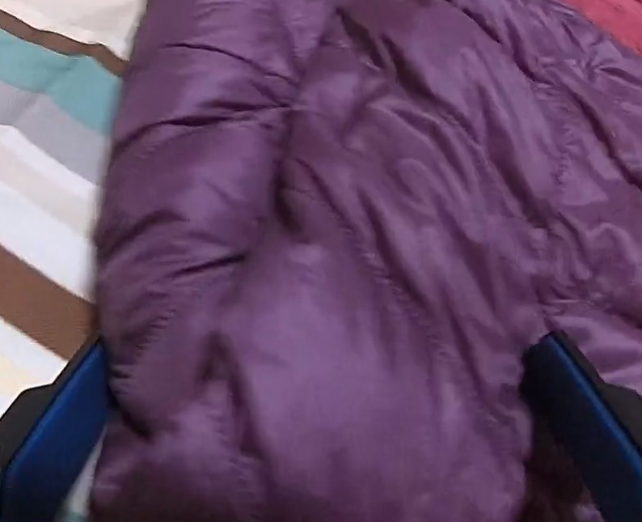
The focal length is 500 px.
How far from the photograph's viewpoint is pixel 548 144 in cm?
13.2

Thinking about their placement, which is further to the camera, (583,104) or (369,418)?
(583,104)

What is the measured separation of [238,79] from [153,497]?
100mm

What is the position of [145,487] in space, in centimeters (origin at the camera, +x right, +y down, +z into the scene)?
(-3.1, 4.1, 7.8)

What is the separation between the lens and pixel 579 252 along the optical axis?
0.12 m

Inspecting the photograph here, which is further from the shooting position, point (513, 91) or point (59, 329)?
point (513, 91)

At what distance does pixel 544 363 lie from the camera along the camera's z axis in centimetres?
10.0

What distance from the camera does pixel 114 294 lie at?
96 millimetres

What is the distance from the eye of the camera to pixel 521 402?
0.10 m

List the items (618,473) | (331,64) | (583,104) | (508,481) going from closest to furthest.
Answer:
1. (618,473)
2. (508,481)
3. (331,64)
4. (583,104)

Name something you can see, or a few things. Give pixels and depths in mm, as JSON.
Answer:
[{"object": "purple puffer jacket", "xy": [408, 224], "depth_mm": 105}]

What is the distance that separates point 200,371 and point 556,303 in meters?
0.09

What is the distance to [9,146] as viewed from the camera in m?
0.11

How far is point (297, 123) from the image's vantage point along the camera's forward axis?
11.8 cm

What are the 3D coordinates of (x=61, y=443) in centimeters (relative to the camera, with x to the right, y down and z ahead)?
(-4.7, 3.5, 7.7)

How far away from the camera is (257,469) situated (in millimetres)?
77

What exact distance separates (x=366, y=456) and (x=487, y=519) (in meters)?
0.03
